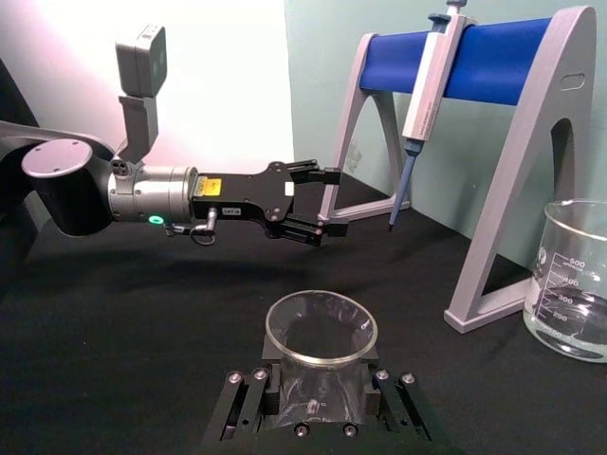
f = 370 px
Find how much deeper the point at (253, 22) is than the point at (238, 252) in this image. [millimetres] A rough figure will do. Leave out the unit. -> 433
Is it the point at (413, 216) or the point at (487, 306) that's farther from the camera? -> point at (413, 216)
Find the distance between the point at (353, 299) and the point at (487, 306). [millimetres] A rough figure will do. Leave out the unit. -> 136
How far does the point at (136, 210) lie from the point of view of this shot, in millimetres? A rough figure will do. Leave out the unit. -> 350
